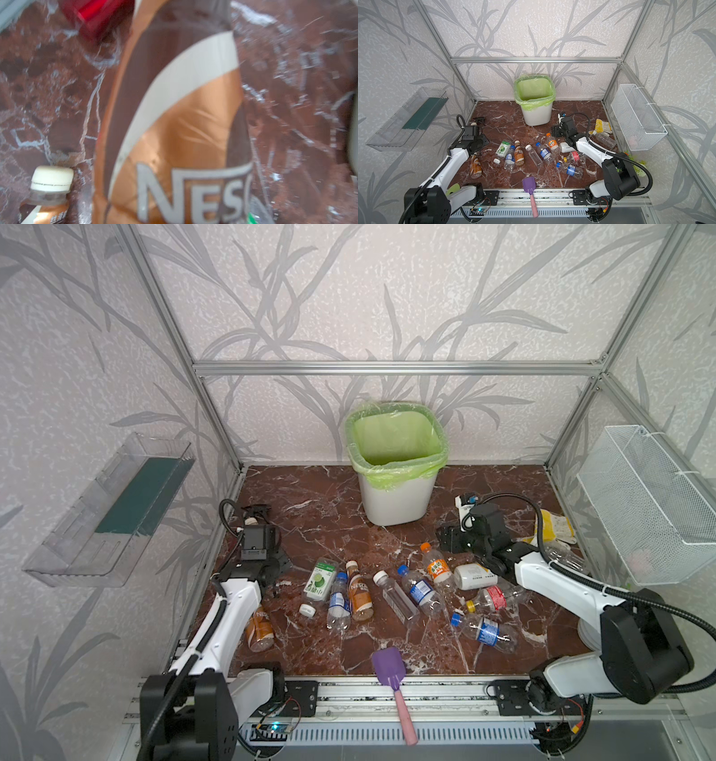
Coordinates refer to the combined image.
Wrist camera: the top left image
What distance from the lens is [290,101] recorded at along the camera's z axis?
268mm

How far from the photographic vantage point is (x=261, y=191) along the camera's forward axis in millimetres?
231

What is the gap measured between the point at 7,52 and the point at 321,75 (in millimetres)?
440

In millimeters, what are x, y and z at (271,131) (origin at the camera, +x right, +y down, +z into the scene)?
(132, 28, 249)

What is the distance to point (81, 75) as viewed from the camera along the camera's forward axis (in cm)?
17.4

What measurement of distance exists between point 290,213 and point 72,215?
28.5 centimetres

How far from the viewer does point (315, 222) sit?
0.831 ft

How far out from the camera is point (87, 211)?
0.520ft

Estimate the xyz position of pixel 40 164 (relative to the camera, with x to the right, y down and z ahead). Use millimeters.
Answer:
(-144, 51, 150)

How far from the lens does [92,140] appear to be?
0.17 metres

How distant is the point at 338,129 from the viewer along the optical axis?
292mm

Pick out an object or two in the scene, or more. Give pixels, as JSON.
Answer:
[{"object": "coffee bottle", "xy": [176, 123]}]

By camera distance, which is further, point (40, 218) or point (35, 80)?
point (35, 80)

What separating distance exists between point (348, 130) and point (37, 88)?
1.502ft

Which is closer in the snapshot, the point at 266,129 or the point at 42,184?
the point at 42,184

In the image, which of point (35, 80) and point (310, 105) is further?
point (310, 105)

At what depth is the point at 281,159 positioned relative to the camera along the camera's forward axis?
9.78 inches

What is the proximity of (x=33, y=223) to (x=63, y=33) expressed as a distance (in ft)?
0.59
